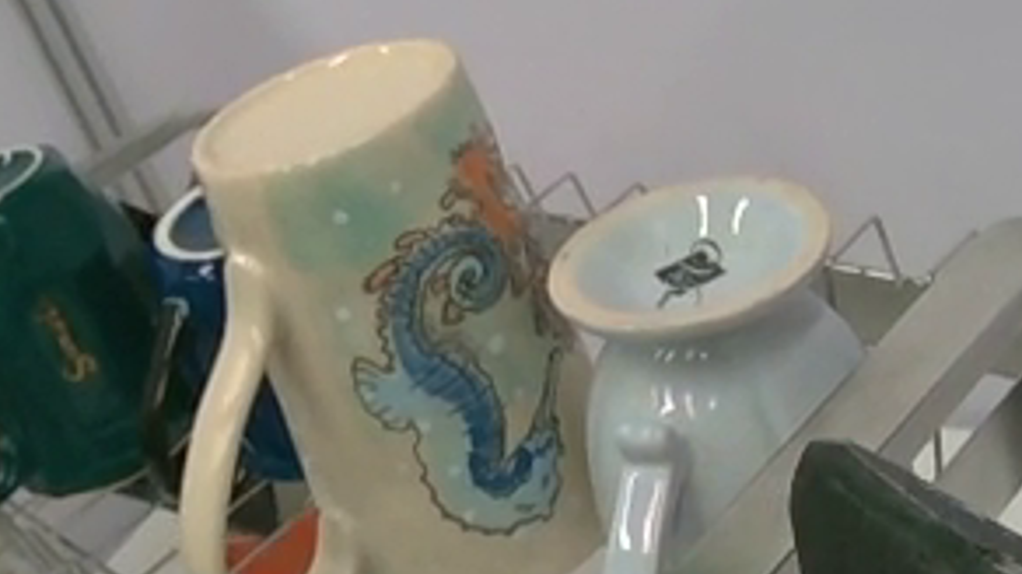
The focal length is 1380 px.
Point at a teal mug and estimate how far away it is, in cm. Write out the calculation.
Position in the image: (40, 295)
Edges: (20, 489), (45, 147)
Size in the image = √((45 − 20)² + (489 − 147)²) = 343 px
Real size ≈ 12.3 cm
Distance from the camera = focal length × real size ÷ size in the image = 1380 × 12.3 ÷ 343 = 49.5 cm
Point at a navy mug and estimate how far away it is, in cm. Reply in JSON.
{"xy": [187, 253], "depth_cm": 43.9}
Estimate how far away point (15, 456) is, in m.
0.491
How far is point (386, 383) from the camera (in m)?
0.349
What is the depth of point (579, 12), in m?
0.841
